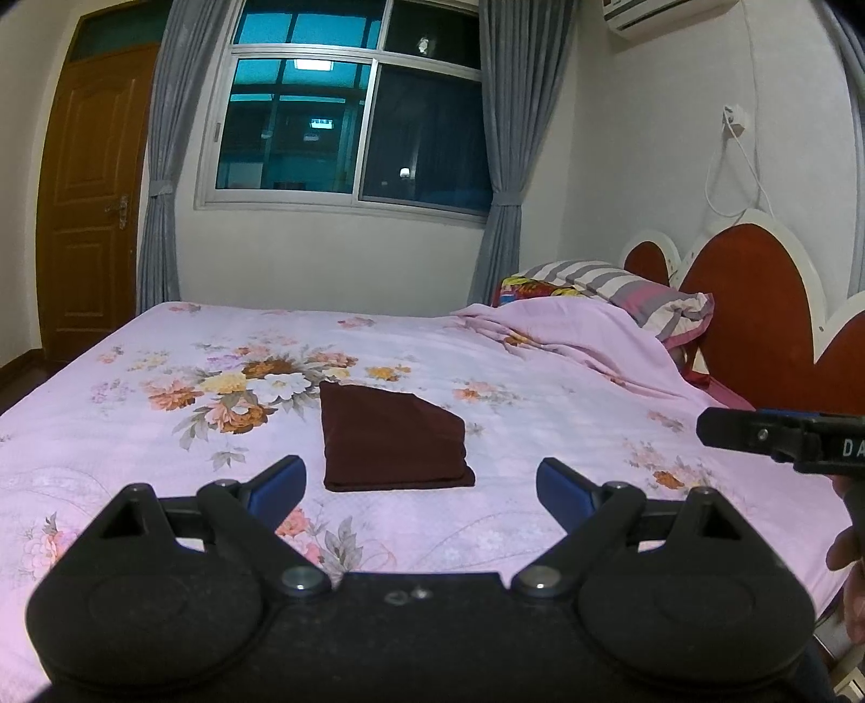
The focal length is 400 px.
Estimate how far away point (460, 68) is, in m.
1.883
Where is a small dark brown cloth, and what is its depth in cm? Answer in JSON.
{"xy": [392, 446], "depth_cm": 60.8}
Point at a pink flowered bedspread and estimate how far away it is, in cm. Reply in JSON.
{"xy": [541, 379], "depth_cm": 99.8}
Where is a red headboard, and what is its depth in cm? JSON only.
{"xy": [757, 303], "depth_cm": 94.0}
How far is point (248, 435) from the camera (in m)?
0.591
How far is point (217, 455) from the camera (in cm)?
52.5
